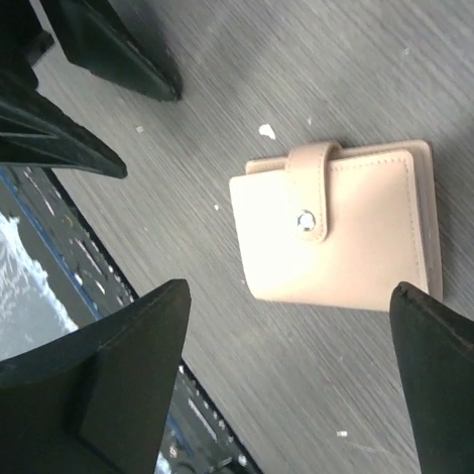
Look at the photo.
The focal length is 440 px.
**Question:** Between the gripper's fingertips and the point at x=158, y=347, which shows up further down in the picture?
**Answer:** the point at x=158, y=347

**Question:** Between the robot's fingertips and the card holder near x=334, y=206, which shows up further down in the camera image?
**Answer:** the robot's fingertips

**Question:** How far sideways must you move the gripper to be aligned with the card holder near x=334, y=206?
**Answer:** 0.8 inches to the right

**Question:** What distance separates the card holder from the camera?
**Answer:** 7.8 inches

